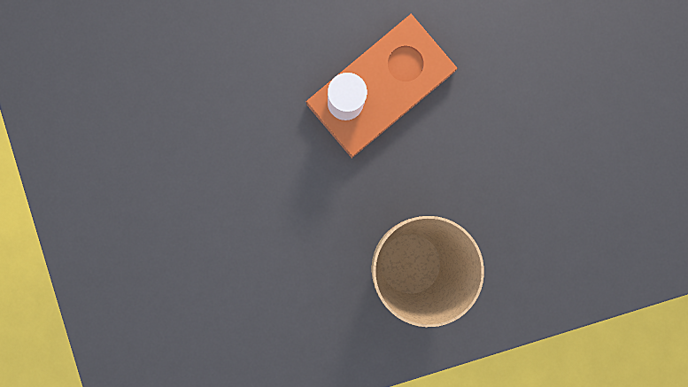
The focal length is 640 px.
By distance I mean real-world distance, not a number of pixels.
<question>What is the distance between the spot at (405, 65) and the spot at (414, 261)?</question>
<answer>roughly 165 mm</answer>
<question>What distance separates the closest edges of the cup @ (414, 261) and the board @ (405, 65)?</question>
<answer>roughly 71 mm</answer>
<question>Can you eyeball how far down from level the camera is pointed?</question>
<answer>roughly 86°</answer>
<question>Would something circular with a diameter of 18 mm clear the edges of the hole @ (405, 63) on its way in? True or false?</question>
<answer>true</answer>
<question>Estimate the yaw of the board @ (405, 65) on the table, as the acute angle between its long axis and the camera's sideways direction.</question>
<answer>roughly 40°</answer>
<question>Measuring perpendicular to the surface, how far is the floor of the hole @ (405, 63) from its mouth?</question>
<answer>roughly 5 mm</answer>
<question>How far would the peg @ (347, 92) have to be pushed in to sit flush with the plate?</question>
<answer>roughly 40 mm</answer>
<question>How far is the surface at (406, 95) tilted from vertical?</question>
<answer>roughly 90°</answer>
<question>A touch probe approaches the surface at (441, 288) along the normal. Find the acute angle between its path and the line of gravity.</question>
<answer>roughly 78°</answer>
